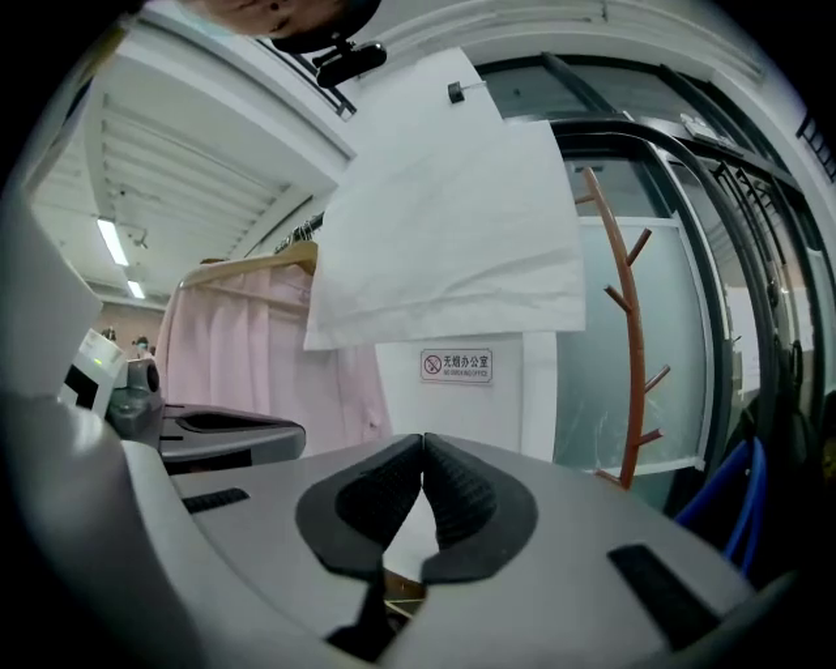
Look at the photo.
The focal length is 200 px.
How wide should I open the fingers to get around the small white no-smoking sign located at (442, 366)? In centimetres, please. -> 10.8 cm.
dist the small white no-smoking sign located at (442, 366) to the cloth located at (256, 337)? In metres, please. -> 0.526 m.
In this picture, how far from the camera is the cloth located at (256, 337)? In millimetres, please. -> 288 mm.
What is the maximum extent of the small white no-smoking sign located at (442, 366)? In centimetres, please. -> 23.9 cm.
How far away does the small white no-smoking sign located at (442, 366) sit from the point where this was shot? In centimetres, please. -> 66.2 cm.
